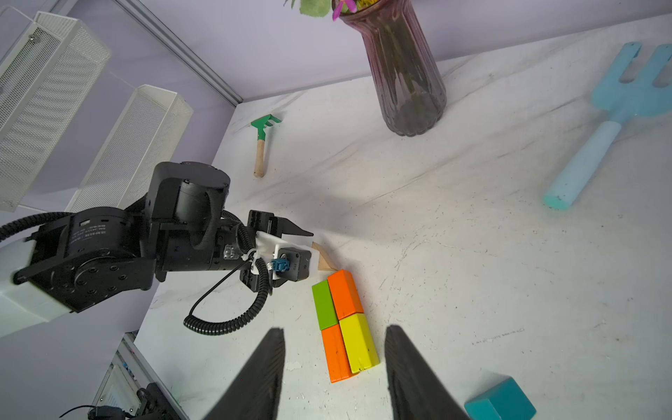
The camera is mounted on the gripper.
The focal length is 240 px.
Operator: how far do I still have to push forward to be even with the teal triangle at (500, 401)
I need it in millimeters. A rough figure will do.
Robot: 64 millimetres
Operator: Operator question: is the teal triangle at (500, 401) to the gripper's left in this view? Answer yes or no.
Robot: no
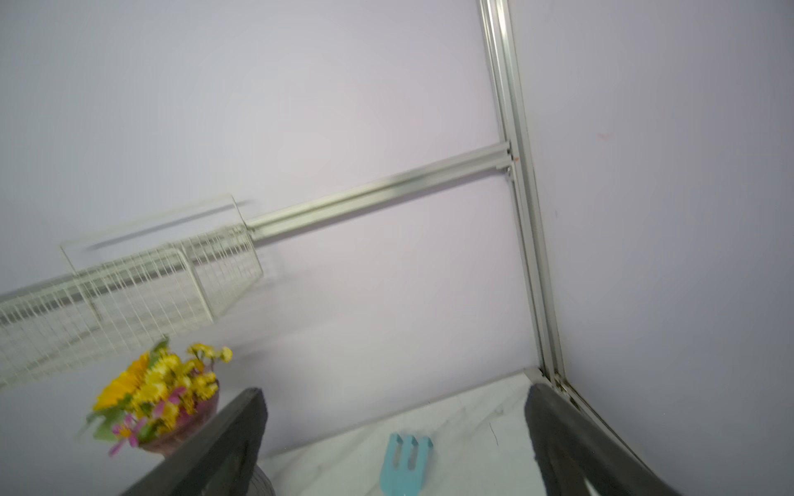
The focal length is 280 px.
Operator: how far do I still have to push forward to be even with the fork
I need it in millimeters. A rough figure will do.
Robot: 161 millimetres
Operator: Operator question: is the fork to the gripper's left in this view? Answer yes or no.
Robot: no
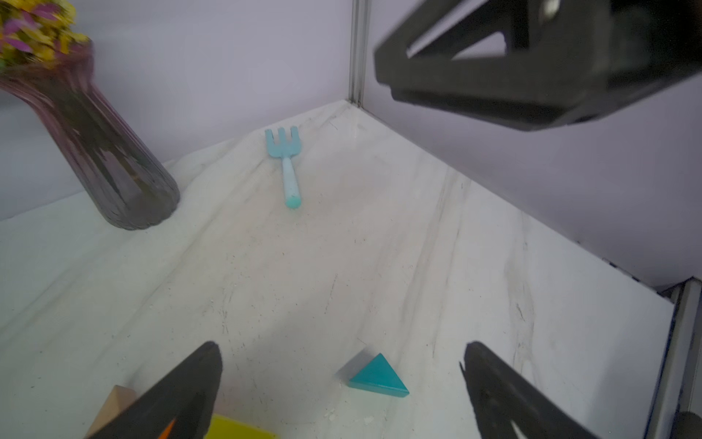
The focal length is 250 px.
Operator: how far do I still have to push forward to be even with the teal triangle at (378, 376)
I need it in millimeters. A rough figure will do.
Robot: 91 millimetres
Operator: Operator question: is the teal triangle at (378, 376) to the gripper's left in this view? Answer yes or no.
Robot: no
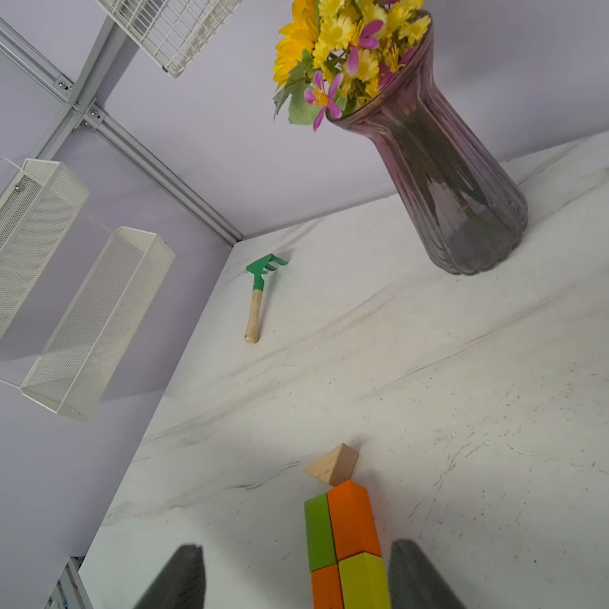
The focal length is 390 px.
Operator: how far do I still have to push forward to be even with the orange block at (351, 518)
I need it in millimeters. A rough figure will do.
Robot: 188 millimetres
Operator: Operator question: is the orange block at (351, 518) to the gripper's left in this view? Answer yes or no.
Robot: no
